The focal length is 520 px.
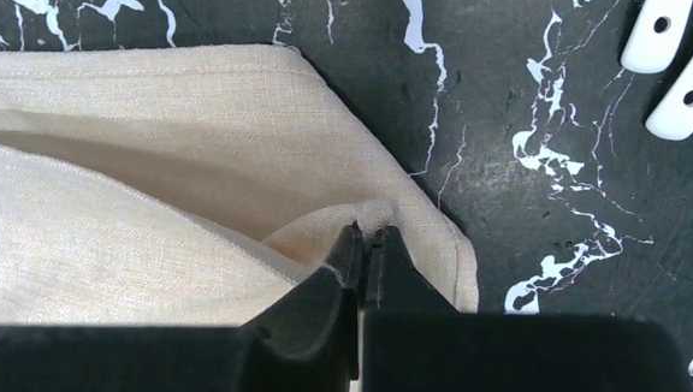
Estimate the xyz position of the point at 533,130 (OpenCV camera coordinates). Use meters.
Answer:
(0.074, -0.026, 0.198)

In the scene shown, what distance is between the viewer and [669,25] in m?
0.171

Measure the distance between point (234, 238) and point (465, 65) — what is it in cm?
11.5

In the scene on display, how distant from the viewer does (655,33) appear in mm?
173

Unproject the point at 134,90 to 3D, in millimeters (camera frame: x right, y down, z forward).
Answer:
(-80, -40, 205)

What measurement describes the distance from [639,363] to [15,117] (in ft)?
0.786

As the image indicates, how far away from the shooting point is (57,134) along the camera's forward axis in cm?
21.5

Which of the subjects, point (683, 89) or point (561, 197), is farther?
point (561, 197)

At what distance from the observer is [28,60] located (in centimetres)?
20.7

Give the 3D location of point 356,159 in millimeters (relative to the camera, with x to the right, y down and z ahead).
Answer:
(4, -14, 203)

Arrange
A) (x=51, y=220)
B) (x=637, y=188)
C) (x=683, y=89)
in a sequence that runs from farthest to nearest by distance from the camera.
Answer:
(x=51, y=220) > (x=637, y=188) > (x=683, y=89)

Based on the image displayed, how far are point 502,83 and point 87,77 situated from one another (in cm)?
15.8

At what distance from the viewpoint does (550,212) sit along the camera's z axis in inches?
8.25

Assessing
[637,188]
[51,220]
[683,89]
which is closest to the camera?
[683,89]

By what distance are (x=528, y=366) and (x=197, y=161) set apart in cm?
19.5

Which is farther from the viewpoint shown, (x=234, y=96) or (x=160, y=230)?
(x=160, y=230)

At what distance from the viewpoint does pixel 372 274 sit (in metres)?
0.105

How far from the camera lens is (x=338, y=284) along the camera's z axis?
9.8 cm

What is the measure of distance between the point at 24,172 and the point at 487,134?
0.185 m

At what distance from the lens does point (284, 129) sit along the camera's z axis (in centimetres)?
20.2

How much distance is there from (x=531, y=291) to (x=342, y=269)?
0.477ft

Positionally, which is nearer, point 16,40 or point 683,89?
point 683,89

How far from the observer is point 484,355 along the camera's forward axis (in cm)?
3.2
